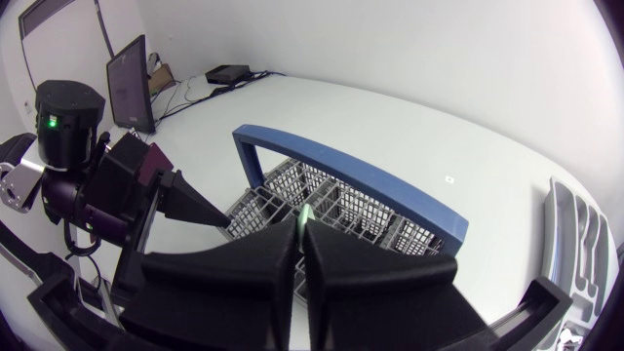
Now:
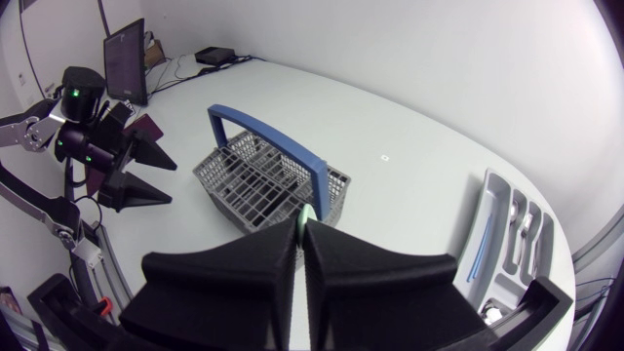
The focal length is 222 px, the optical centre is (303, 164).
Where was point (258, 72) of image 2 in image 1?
[279, 89]
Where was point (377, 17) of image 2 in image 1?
[414, 13]
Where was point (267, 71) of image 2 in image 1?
[290, 86]
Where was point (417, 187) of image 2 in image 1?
[490, 210]
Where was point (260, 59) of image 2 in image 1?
[279, 74]
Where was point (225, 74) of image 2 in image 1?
[241, 93]
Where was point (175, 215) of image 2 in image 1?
hidden
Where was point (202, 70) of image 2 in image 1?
[215, 91]
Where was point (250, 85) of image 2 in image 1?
[272, 103]
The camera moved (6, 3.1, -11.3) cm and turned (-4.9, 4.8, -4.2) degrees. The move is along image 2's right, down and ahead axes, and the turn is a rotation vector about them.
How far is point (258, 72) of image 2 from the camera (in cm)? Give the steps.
In image 1: (279, 89)
Lens distortion: too large to triangulate
Depth by eye ≈ 86.2 cm
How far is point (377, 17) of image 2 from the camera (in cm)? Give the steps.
In image 1: (414, 13)
Lens distortion: too large to triangulate
Depth by eye ≈ 52.5 cm
